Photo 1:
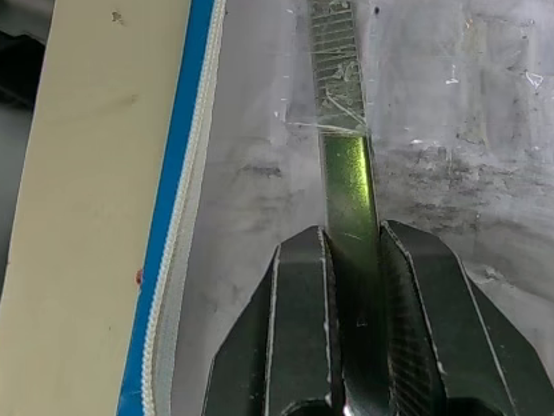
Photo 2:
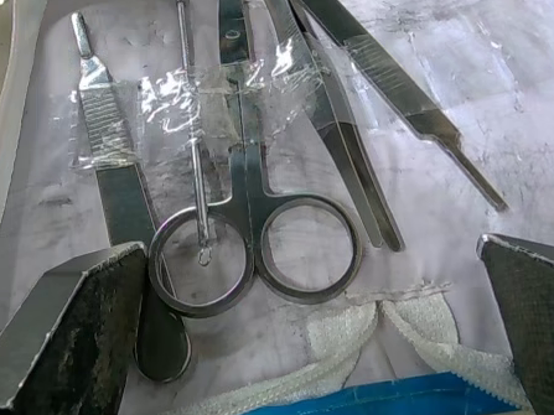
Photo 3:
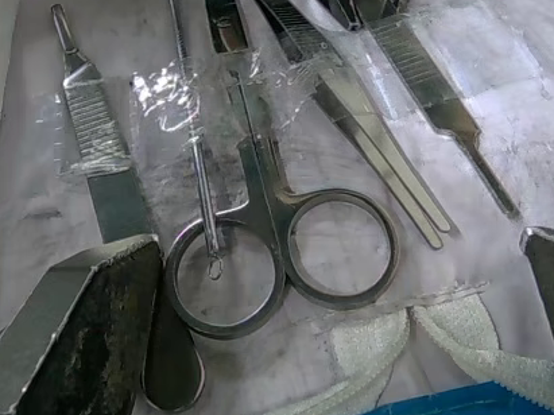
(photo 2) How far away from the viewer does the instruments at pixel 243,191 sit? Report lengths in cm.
11.6

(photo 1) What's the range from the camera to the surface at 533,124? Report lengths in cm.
10.7

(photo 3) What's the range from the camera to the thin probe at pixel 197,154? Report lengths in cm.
12.1

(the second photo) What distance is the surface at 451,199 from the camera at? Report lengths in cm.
11.1

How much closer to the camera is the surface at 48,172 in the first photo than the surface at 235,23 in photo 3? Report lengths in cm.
3.7

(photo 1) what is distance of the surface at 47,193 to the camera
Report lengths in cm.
11.4

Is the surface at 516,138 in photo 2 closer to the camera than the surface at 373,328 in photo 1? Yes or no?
no

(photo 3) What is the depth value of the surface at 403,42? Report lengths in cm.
14.3

